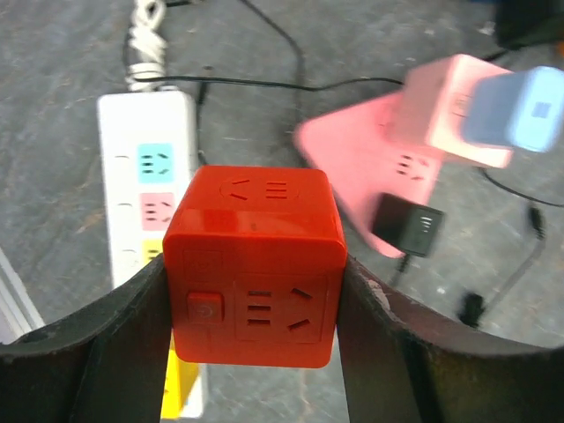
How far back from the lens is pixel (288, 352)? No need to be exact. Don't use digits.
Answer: fourteen centimetres
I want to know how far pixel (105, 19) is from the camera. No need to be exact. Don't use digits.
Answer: thirty-four centimetres
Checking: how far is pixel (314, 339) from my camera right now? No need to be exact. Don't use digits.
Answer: thirteen centimetres
